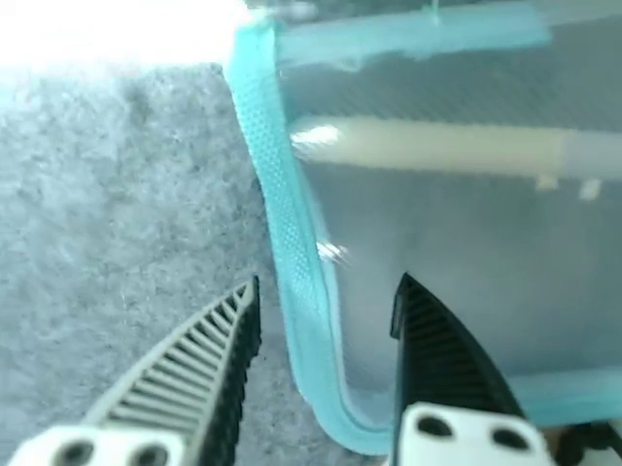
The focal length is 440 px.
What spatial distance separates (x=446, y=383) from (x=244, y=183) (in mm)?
71

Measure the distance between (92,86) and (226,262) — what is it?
5.7 cm

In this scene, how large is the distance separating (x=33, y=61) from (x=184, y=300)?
7.4 centimetres

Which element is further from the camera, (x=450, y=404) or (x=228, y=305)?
(x=228, y=305)

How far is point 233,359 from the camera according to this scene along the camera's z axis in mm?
98

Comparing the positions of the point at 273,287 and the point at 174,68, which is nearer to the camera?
the point at 174,68

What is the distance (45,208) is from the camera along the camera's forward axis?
0.122 m

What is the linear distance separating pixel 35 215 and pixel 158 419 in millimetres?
75

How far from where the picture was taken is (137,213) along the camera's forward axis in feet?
0.402

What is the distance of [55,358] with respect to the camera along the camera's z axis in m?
0.142

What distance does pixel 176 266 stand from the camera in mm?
129

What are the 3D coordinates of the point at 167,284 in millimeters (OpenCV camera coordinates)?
(-43, 15, 132)

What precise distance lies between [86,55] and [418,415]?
0.108 metres

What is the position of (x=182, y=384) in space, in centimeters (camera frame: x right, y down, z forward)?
(-2.6, 3.0, 8.9)

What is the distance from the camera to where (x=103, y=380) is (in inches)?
5.74

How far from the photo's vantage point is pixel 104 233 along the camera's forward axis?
0.125 meters

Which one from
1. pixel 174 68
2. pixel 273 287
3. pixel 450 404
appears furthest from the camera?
pixel 273 287

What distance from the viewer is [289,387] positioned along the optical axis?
0.150 meters

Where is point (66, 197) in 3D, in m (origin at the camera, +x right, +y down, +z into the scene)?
(-0.066, -0.010, 0.121)

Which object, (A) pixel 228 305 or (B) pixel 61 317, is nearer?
(A) pixel 228 305

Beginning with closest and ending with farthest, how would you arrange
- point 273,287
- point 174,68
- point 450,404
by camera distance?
point 450,404, point 174,68, point 273,287

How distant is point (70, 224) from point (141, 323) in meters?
0.036

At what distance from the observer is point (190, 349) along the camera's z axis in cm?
9.8
